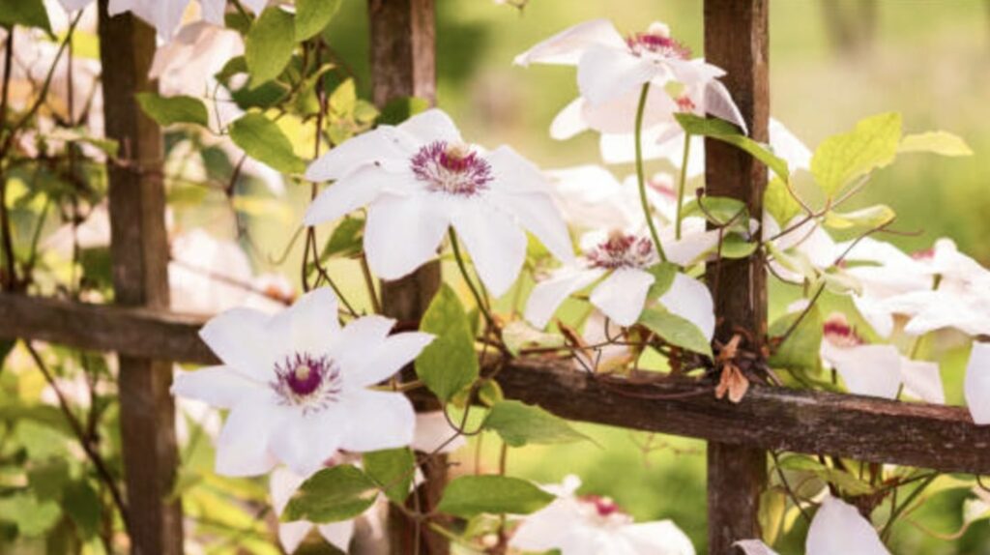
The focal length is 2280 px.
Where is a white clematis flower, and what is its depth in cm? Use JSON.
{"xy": [438, 198], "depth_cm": 114.2}
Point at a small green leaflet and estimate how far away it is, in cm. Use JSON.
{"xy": [492, 496], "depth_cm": 120.9}
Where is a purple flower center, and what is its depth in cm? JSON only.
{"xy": [451, 168], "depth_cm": 115.0}
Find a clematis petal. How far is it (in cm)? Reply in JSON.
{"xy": [572, 43], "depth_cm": 120.7}
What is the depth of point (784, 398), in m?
1.226
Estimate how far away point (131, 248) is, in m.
1.485
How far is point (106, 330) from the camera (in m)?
1.484
